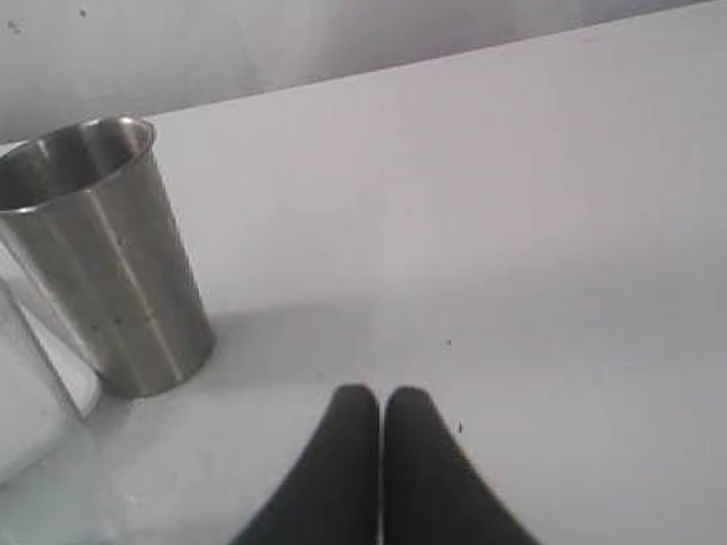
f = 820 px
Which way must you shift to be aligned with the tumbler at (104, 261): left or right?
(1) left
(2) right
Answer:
1
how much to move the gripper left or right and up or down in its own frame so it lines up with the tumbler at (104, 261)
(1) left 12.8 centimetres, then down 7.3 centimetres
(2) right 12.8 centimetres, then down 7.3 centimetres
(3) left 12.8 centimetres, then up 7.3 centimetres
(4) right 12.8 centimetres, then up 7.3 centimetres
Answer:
1
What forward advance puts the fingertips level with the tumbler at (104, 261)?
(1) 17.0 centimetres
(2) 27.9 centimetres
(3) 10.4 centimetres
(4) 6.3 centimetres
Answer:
2
